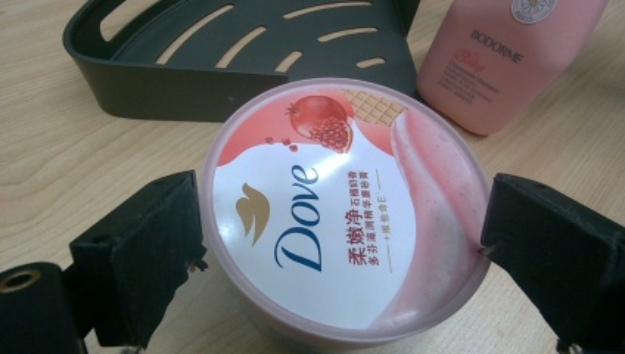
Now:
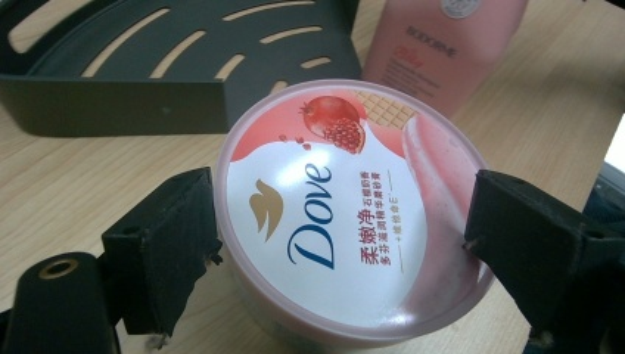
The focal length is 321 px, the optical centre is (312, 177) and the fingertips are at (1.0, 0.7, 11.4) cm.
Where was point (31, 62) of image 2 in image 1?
[115, 49]
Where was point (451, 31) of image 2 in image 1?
[519, 36]
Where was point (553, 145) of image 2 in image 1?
[616, 160]
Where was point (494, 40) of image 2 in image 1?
[565, 46]
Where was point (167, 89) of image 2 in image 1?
[231, 79]
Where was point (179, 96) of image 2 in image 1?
[242, 86]
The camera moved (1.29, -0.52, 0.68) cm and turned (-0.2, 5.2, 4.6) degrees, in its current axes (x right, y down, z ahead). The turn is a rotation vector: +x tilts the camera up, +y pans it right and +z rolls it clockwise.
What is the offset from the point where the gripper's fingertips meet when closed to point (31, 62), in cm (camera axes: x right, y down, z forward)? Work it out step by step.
In image 1: (115, 49)
Lens distortion: small
Without the rotation = (115, 49) rotated by (0.2, -5.2, -4.6) degrees = (61, 58)
Shift in x = 61 − 31 = 30 px
Pixels from centre = 61 − 312 = -251 px
Depth = (focal length × move right − pixels from centre × move ahead) ÷ shift = (321 × 1.29 − (-251) × 0.68) ÷ 30 = (414.09 − (-170.68)) ÷ 30 = 584.77 ÷ 30 = 19.5 cm
Right of the camera = (x − centre x) × depth ÷ focal length = (31 − 312) × 19.5 ÷ 321 = -17.1 cm
Down from the camera = (y − centre y) × depth ÷ focal length = (62 − 177) × 19.5 ÷ 321 = -7.0 cm
Offset = (right, down, depth) − fingertips = (-17.1, -7.0, 19.5) − (1.0, 0.7, 11.4) = (-18.1, -7.7, 8.1) cm
Between the fingers? no
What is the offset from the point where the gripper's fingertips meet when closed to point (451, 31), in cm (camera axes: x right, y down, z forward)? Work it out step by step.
In image 1: (519, 36)
Lens distortion: small
Without the rotation = (519, 36) rotated by (0.2, -5.2, -4.6) degrees = (469, 28)
Shift in x = 469 − 451 = 18 px
Pixels from centre = 469 − 312 = 157 px
Depth = (focal length × move right − pixels from centre × move ahead) ÷ shift = (321 × 1.29 − 157 × 0.68) ÷ 18 = (414.09 − 106.76) ÷ 18 = 307.33 ÷ 18 = 17.1 cm
Right of the camera = (x − centre x) × depth ÷ focal length = (451 − 312) × 17.1 ÷ 321 = 7.4 cm
Down from the camera = (y − centre y) × depth ÷ focal length = (31 − 177) × 17.1 ÷ 321 = -7.8 cm
Offset = (right, down, depth) − fingertips = (7.4, -7.8, 17.1) − (1.0, 0.7, 11.4) = (6.4, -8.5, 5.7) cm
Between the fingers? no
